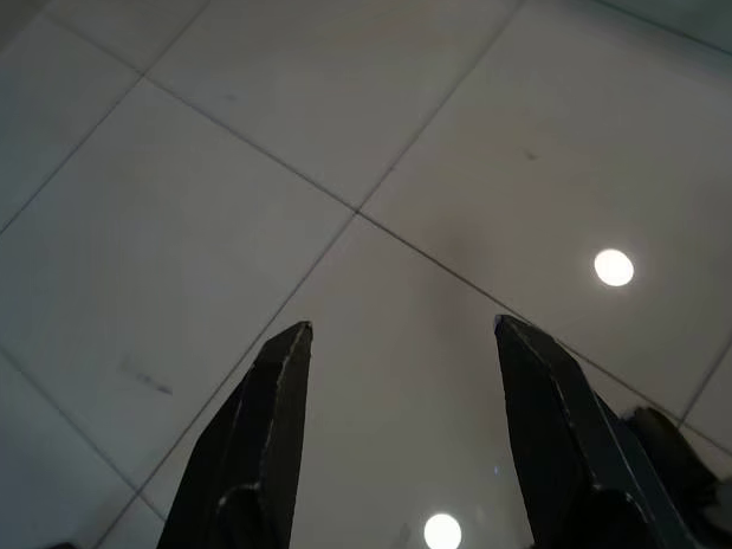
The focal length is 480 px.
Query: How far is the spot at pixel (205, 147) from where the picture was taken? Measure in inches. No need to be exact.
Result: 36 in
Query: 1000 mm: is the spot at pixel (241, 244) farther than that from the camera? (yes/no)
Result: no
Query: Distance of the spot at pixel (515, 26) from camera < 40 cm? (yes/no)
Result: no
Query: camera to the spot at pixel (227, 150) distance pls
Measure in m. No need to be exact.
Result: 0.91 m
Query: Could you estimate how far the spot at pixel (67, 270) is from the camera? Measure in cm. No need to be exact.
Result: 93 cm
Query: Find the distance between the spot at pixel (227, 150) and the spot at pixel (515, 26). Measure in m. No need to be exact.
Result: 0.56 m
